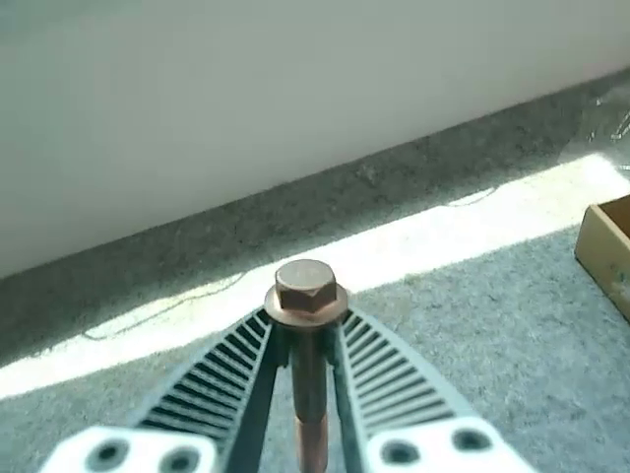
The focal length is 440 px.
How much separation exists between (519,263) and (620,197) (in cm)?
8.3

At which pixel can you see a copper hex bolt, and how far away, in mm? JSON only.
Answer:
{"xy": [306, 288], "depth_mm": 103}

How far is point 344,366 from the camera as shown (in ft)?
0.312

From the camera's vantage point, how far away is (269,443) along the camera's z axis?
299 millimetres

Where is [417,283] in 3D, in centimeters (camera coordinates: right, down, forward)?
(8.4, 3.9, 36.2)

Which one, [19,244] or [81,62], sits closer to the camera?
[81,62]

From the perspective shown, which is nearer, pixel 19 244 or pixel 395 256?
pixel 395 256

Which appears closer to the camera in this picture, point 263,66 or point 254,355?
point 254,355

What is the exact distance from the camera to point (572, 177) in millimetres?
402

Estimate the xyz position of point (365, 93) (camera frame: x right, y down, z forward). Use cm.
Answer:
(5.1, -14.3, 44.7)

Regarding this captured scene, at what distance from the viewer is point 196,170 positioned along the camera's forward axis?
18.16 inches

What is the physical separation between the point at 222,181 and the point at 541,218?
0.311 m

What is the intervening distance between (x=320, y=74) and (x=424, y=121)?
0.434 feet

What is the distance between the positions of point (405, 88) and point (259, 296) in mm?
254

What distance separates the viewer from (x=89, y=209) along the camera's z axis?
0.463m

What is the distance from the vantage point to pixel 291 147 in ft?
1.536

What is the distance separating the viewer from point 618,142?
412 mm

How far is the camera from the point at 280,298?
0.107m
